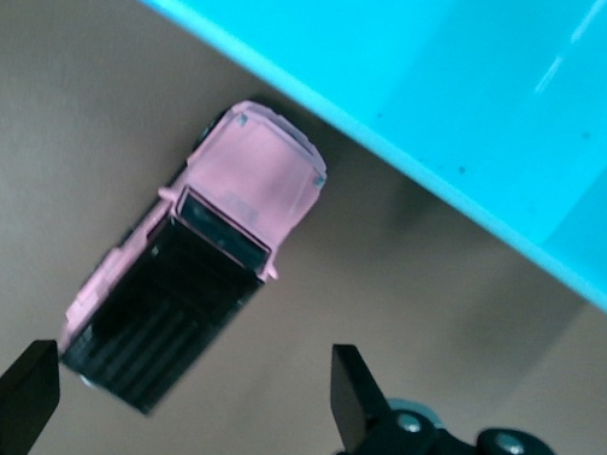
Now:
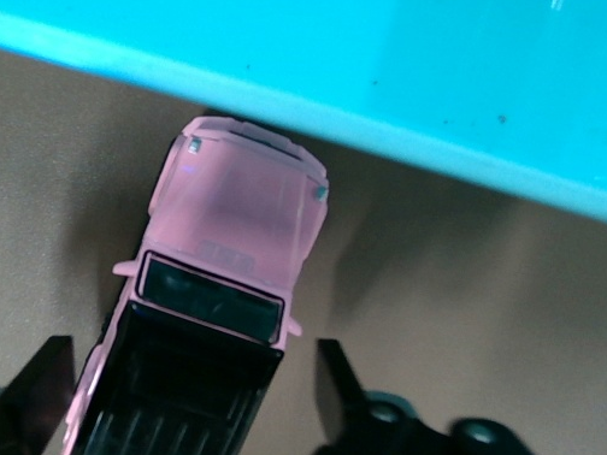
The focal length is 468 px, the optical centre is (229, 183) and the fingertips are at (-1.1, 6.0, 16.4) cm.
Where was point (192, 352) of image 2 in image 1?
[205, 263]
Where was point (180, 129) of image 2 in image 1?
[229, 105]
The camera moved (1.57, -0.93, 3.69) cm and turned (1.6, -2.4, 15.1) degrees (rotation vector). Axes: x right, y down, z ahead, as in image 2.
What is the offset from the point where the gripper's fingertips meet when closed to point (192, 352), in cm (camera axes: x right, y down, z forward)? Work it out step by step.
Match in image 1: (205, 263)
Lens distortion: small
With the camera's turn undone = (205, 263) rotated by (-1.6, 2.4, -15.1) degrees = (248, 277)
Disparity in y = 277 - 352 = -75 px
Pixels from centre = 277 - 183 = 94 px
Depth = (focal length × move down - pixels from centre × move ahead) / disparity = (468 × (-0.93) - 94 × 3.69) / (-75) = (-435.24 - 346.86) / (-75) = -782.1 / (-75) = 10.4 cm
Right of the camera = (x - centre x) × depth / focal length = (192 - 229) × 10.4 / 468 = -0.8 cm
Down from the camera = (y - centre y) × depth / focal length = (352 - 183) × 10.4 / 468 = 3.8 cm
Offset = (right, down, depth) - fingertips = (-0.8, 3.8, 10.4) - (-1.1, 6.0, 16.4) = (0.3, -2.2, -6.0) cm
Between the fingers? no
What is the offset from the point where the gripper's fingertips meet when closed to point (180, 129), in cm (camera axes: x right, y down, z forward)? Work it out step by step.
Match in image 1: (229, 105)
Lens distortion: small
With the camera's turn undone = (229, 105) rotated by (-1.6, 2.4, -15.1) degrees = (230, 118)
Disparity in x = 230 - 180 = 50 px
Pixels from centre = 230 - 229 = 1 px
Depth = (focal length × move right - pixels from centre × move ahead) / disparity = (468 × 1.57 - 1 × 3.69) / 50 = (734.76 - 3.69) / 50 = 731.07 / 50 = 14.6 cm
Right of the camera = (x - centre x) × depth / focal length = (180 - 229) × 14.6 / 468 = -1.5 cm
Down from the camera = (y - centre y) × depth / focal length = (129 - 183) × 14.6 / 468 = -1.7 cm
Offset = (right, down, depth) - fingertips = (-1.5, -1.7, 14.6) - (-1.1, 6.0, 16.4) = (-0.4, -7.7, -1.8) cm
Between the fingers? no
